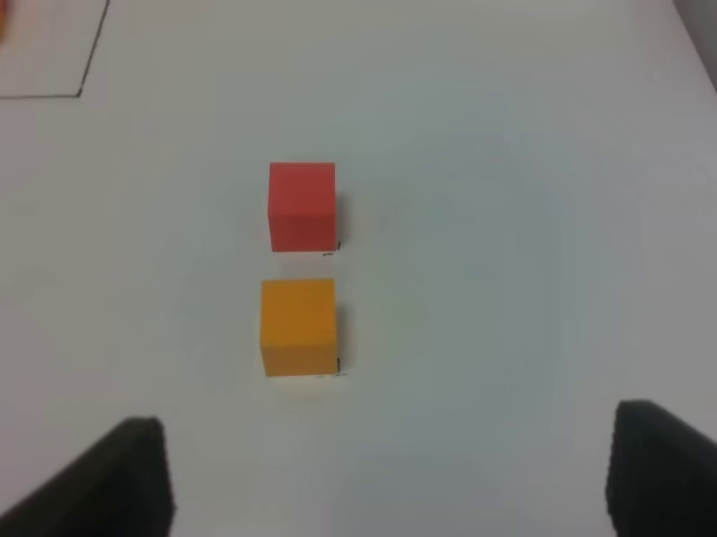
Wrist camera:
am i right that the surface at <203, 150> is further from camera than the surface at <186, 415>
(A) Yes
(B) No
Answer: (A)
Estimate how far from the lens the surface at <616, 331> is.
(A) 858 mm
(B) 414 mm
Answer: (B)
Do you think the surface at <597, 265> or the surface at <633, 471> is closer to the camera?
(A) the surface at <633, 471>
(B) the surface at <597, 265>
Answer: (A)
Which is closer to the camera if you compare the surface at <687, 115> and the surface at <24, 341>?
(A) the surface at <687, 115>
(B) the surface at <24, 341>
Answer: (B)
